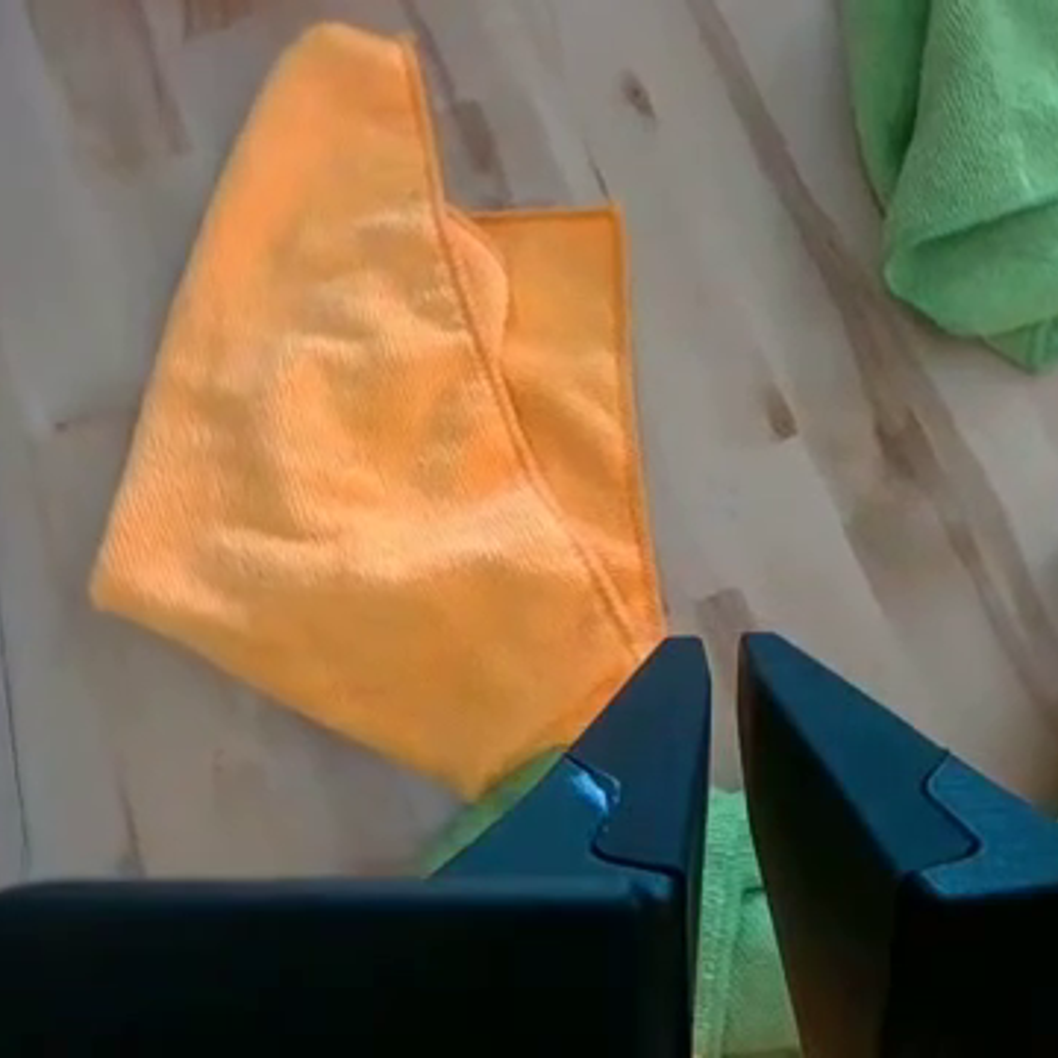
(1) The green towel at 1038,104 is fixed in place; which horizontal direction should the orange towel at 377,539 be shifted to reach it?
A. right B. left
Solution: A. right
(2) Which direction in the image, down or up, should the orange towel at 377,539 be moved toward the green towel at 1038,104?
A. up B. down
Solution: A. up
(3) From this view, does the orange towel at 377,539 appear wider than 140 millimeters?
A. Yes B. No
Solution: A. Yes
